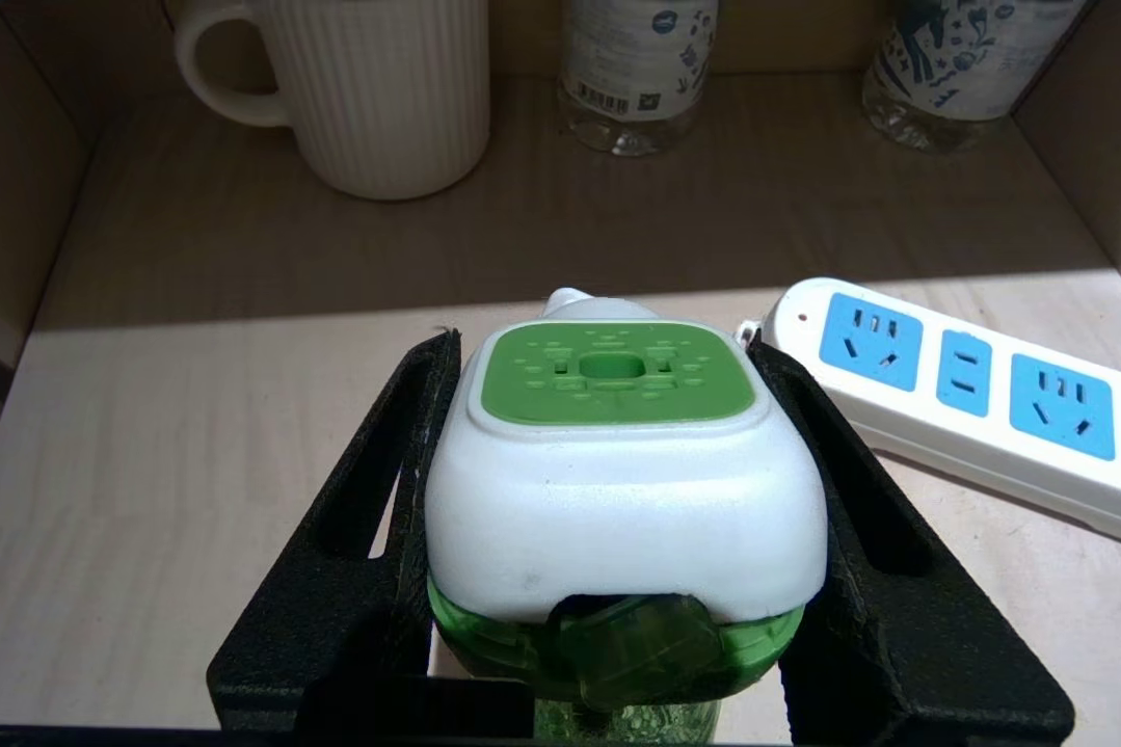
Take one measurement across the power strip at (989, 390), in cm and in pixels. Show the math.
Real size ≈ 5.4 cm
Endpoints: (959, 478), (1009, 336)
Apparent size = √((1009 - 959)² + (478 - 336)²) = 151 px
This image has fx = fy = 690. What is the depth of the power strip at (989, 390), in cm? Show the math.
Distance from the camera = focal length · real size / apparent size = 690 · 5.4 / 151 = 24.7 cm
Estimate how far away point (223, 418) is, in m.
0.25
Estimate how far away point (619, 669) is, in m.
0.07
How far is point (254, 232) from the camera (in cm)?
29.3
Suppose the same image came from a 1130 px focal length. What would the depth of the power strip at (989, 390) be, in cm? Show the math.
Distance from the camera = focal length · real size / apparent size = 1130 · 5.4 / 151 = 40.4 cm
